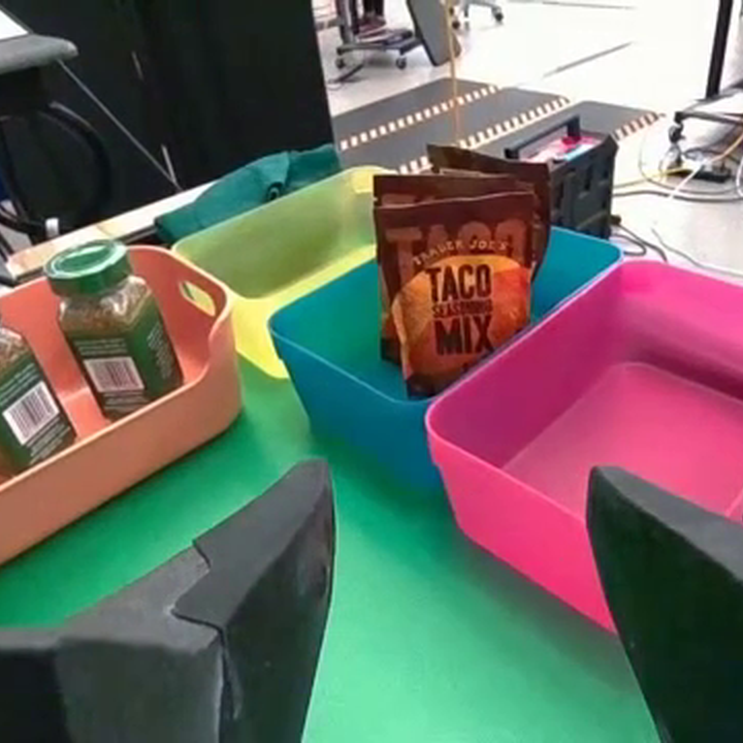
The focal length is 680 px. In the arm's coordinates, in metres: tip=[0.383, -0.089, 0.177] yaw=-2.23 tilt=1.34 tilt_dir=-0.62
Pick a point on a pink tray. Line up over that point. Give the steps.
Pink tray: at (649, 384)
Spot straight below the gripper: below the image
Gap right in the image ≈ 0.109 m
Gap up in the image ≈ 0.245 m
Image right, in the arm's axes = (cos(yaw), sin(yaw)) = (cos(-2.23), sin(-2.23)) = (-0.612, -0.790)
Image up, in the arm's axes = (-sin(yaw), cos(yaw)) = (0.790, -0.612)
Move = gap right * image right + gap up * image up = 0.109 * (-0.612, -0.790) + 0.245 * (0.790, -0.612) = (0.127, -0.236) m
Target = tip + move = (0.383, -0.089) + (0.127, -0.236) = (0.510, -0.325) m
Length of the move = sqrt(0.127^2 + (-0.236)^2) = 0.268 m
Lined up before the move (within 0.02 m)? 0.268 >= 0.02, so no
